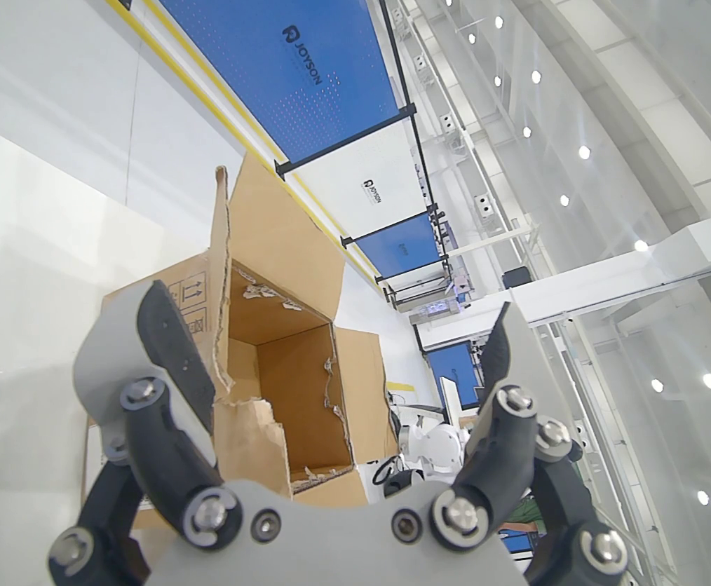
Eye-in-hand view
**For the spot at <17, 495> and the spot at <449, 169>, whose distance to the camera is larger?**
My answer is the spot at <449, 169>.

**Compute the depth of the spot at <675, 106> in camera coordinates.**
Estimated at 5.66 metres.

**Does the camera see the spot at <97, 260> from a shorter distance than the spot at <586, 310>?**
Yes

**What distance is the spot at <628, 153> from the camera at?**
The spot at <628, 153> sits about 6.42 metres away.

